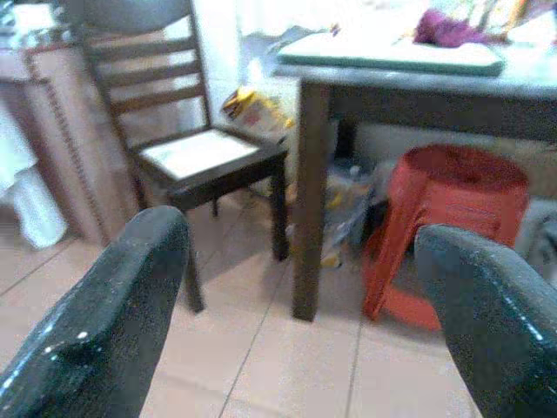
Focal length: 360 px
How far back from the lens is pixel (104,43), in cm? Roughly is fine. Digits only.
103

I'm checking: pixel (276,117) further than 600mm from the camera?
Yes.

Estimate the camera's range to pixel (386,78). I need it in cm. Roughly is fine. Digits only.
56

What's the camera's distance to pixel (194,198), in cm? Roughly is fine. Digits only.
87

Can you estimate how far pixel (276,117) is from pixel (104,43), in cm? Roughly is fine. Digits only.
56

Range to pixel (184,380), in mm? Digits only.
882

